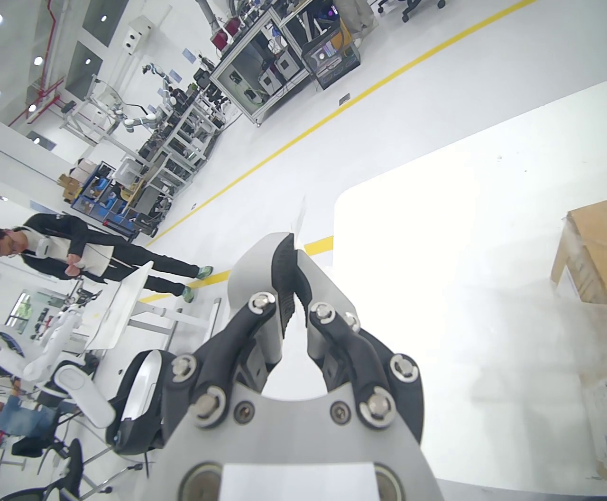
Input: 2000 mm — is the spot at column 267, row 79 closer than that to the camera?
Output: no
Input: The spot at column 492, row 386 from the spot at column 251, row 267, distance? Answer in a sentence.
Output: The Euclidean distance from the spot at column 492, row 386 to the spot at column 251, row 267 measures 320 mm.
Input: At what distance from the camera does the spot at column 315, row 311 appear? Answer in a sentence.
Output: From the viewpoint of this photo, the spot at column 315, row 311 is 90 mm away.
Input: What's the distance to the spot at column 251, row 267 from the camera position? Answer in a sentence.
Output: The distance from the camera to the spot at column 251, row 267 is 108 mm.
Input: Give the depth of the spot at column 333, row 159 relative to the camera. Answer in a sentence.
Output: As far as I can tell, the spot at column 333, row 159 is 1838 mm from the camera.
